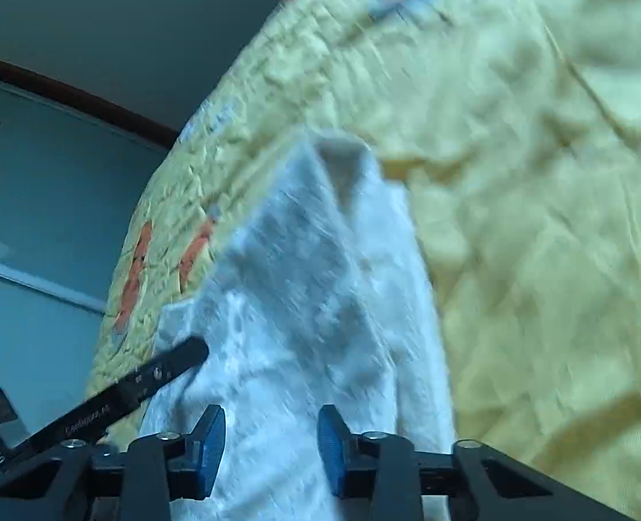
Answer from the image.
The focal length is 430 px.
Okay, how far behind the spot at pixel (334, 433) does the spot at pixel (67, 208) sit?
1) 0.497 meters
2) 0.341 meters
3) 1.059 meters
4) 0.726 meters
3)
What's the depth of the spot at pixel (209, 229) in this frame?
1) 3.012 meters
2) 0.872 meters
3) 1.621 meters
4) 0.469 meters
4)
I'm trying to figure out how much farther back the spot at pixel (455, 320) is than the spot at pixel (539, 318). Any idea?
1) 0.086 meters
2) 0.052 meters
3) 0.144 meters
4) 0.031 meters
4)
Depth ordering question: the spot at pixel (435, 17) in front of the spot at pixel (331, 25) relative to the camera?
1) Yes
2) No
1)
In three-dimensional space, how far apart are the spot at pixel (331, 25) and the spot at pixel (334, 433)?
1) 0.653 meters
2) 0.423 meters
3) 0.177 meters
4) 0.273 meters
2)
